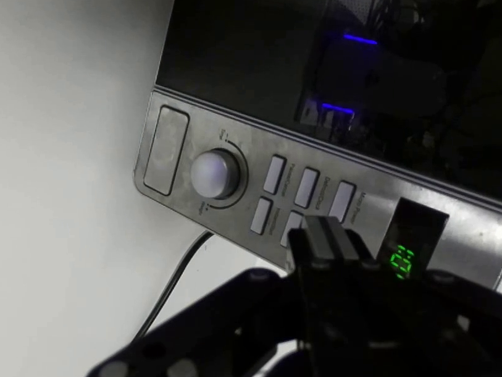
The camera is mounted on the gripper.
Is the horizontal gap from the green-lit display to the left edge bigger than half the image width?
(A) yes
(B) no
A

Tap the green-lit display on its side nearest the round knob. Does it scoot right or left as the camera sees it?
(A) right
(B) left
A

